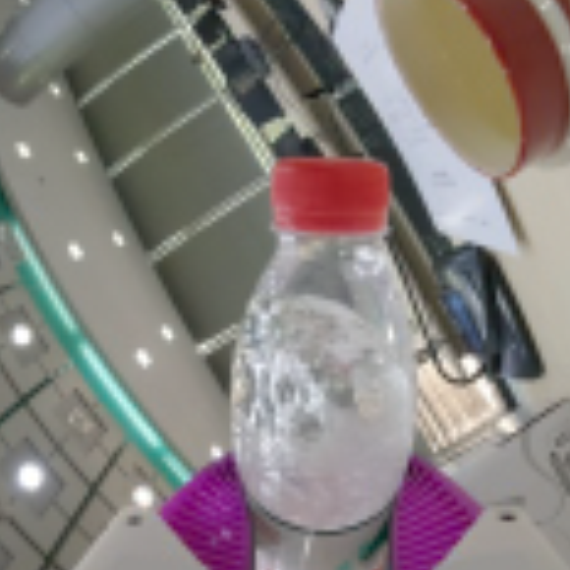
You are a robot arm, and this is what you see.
the spot at pixel (x=27, y=513) distance from viewpoint: 1.8 m
the spot at pixel (x=326, y=76) to the spot at pixel (x=27, y=513) straight line: 2.6 m
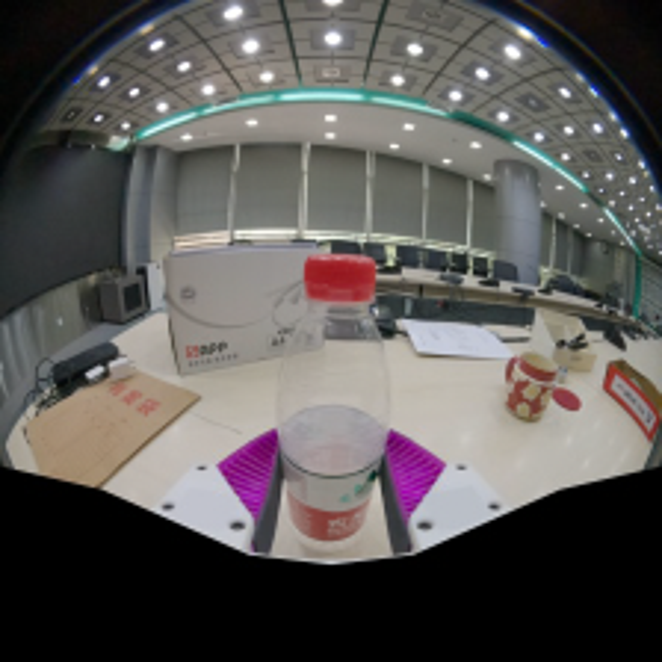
the spot at pixel (x=459, y=288) distance from viewpoint: 1.8 m
the table seen at (x=474, y=400) to the red plastic cap seen at (x=341, y=282) straight line: 0.4 m
